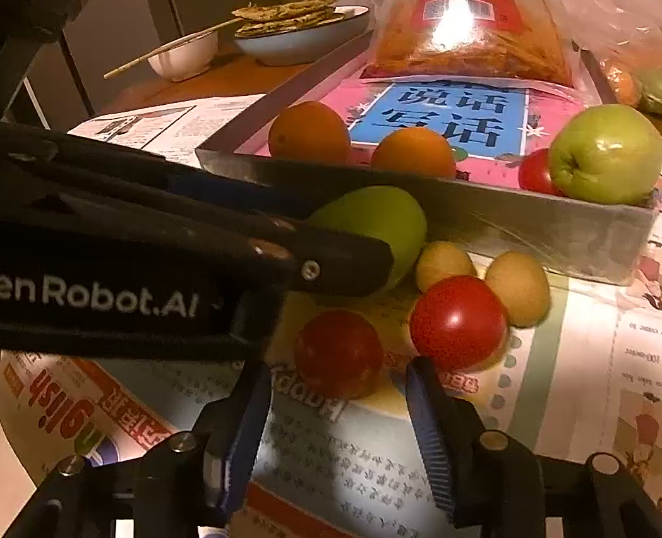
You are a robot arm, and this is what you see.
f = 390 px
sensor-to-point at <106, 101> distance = 1003 millimeters.
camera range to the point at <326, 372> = 116 millimeters.
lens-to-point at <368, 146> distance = 226 millimeters.
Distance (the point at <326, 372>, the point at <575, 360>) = 90 millimeters.
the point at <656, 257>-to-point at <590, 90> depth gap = 97 millimeters.
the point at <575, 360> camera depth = 118 millimeters.
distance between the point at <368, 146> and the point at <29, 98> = 1724 millimeters.
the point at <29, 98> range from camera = 1150 millimeters.
